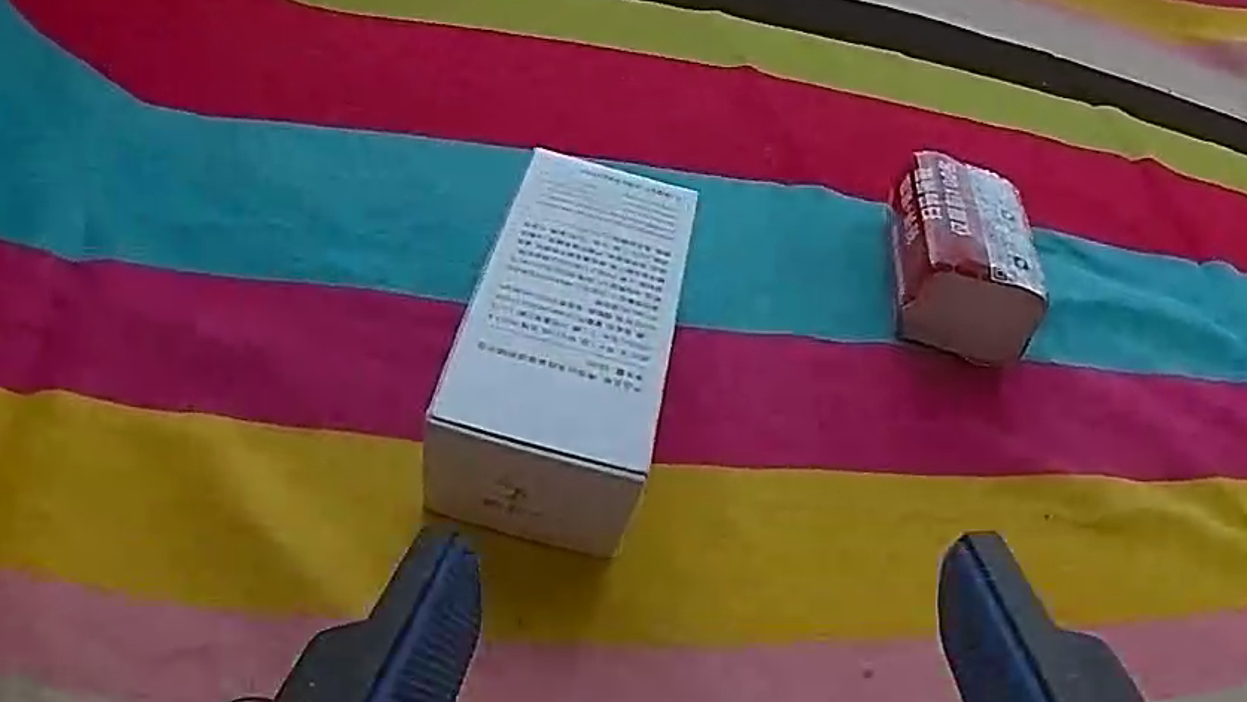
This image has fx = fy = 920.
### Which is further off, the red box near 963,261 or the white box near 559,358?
The red box

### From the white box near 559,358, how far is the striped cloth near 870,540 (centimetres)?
8.7 centimetres

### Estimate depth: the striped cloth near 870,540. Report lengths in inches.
8.1 inches

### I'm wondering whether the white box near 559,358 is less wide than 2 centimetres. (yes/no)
No

